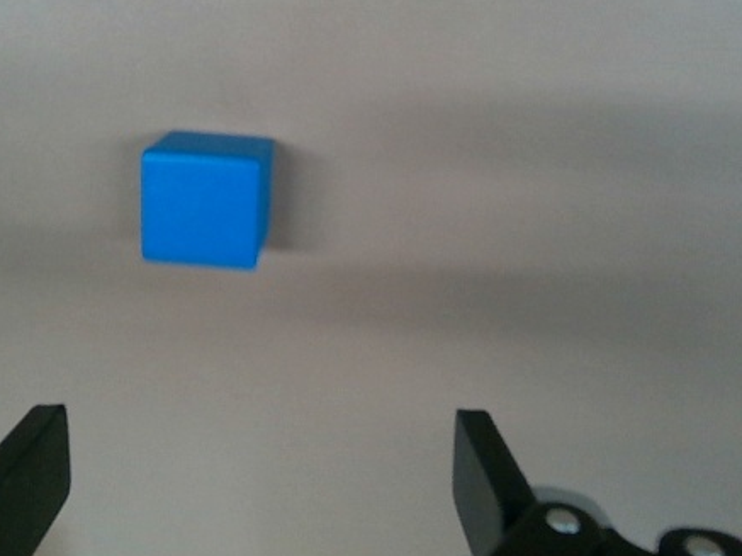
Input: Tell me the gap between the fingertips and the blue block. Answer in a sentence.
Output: It's 13.1 centimeters.
